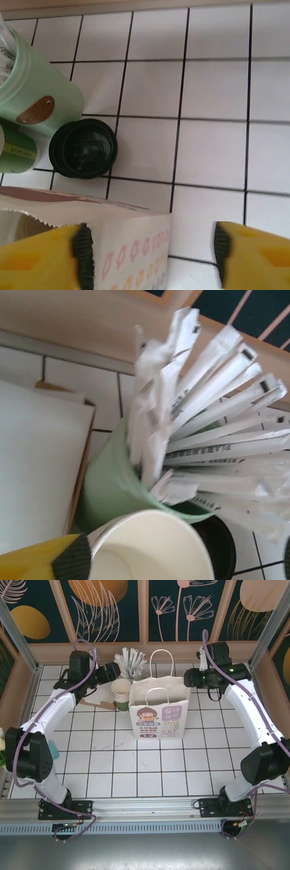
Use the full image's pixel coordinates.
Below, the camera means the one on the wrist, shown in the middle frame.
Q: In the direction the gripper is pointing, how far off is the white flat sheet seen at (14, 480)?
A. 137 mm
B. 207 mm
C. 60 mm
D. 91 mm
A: A. 137 mm
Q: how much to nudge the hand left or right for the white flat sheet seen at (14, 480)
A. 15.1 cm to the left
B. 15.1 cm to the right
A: A. 15.1 cm to the left
